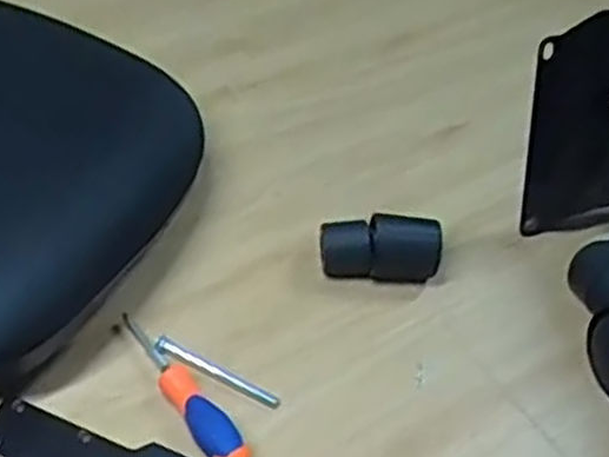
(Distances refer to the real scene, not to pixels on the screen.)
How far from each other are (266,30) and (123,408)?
2.663 ft

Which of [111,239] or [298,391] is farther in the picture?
[111,239]

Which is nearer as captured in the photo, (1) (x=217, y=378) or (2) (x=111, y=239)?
(1) (x=217, y=378)

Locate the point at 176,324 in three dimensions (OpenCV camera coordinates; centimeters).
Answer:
(-11.6, 8.7, 79.8)

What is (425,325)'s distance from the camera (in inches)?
32.54

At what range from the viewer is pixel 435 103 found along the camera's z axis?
105.1 centimetres

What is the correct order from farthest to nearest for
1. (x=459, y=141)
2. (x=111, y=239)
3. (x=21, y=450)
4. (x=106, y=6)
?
(x=106, y=6), (x=459, y=141), (x=111, y=239), (x=21, y=450)

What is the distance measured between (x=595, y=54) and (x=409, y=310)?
0.922 ft

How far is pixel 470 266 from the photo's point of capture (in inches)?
34.82

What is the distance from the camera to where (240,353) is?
2.563ft

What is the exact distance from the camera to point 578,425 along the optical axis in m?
0.764

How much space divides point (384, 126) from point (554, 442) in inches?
15.81

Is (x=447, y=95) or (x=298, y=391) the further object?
(x=447, y=95)

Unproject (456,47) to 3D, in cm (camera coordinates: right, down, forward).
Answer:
(19.4, -23.0, 117.5)

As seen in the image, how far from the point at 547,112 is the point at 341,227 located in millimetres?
225

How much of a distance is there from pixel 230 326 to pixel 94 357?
122 mm

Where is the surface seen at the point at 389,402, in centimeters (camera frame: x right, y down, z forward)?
(7.5, 15.3, 77.7)

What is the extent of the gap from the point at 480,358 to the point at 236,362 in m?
0.224

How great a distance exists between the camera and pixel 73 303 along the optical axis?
872 mm

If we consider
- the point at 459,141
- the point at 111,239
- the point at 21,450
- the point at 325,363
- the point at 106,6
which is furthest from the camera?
the point at 106,6

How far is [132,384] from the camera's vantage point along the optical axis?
29.54 inches

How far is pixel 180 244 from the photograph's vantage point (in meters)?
0.880

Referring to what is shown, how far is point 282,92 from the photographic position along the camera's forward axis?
1.021 metres
